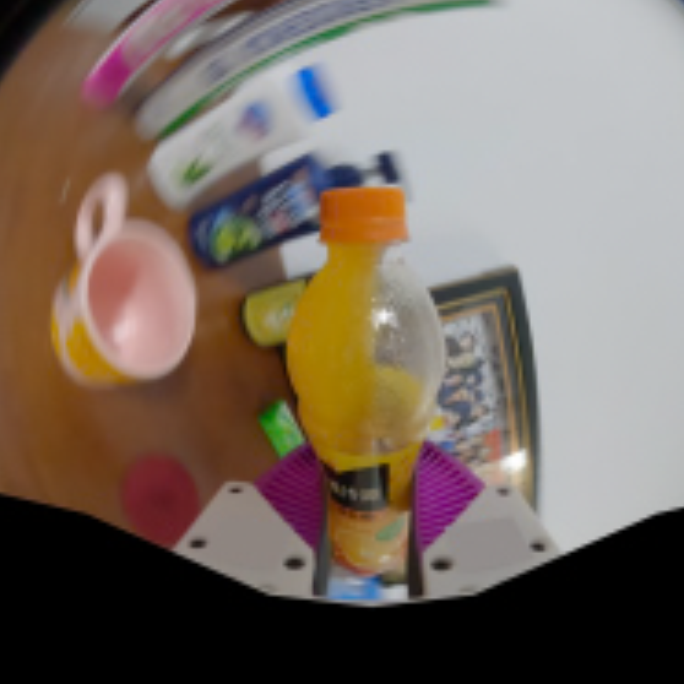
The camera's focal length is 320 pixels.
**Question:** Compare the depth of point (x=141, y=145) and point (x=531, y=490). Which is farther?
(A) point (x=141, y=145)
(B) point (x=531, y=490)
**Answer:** B

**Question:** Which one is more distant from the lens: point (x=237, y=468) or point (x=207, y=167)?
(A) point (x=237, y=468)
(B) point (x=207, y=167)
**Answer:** A

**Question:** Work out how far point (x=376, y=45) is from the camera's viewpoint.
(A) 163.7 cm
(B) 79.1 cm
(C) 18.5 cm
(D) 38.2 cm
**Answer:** D

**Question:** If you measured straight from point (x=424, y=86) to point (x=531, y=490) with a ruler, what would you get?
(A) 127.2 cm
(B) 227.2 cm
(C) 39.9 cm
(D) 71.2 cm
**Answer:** D

